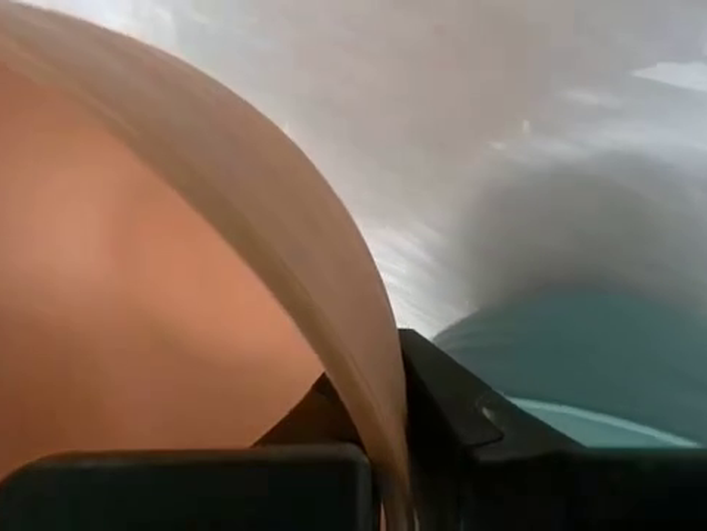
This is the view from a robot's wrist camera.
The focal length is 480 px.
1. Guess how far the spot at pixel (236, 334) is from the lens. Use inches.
5.4 in
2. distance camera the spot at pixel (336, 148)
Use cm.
19.9 cm
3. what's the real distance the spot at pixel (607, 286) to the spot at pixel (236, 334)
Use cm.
12.8 cm
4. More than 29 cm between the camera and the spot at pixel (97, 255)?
no
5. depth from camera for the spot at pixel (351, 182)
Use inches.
8.1 in
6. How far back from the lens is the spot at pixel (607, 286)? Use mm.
169 mm
